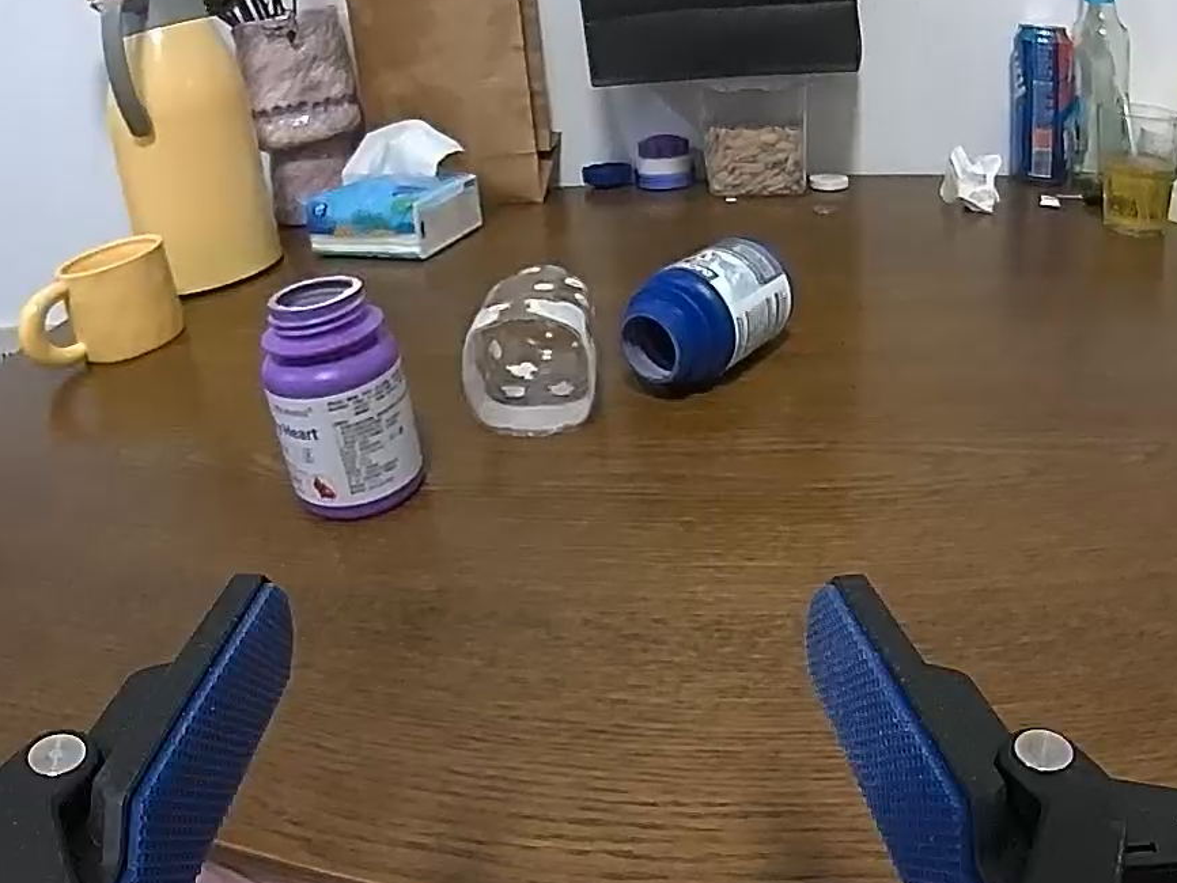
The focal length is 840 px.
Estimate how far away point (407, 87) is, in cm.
85.9
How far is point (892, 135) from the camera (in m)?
0.818
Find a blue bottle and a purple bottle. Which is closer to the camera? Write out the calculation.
Blue bottle: at (716, 303), depth ≈ 41.6 cm
Purple bottle: at (332, 371), depth ≈ 33.9 cm
Compare the depths: 33.9 < 41.6
Closer to the camera: purple bottle
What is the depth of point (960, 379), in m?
0.415
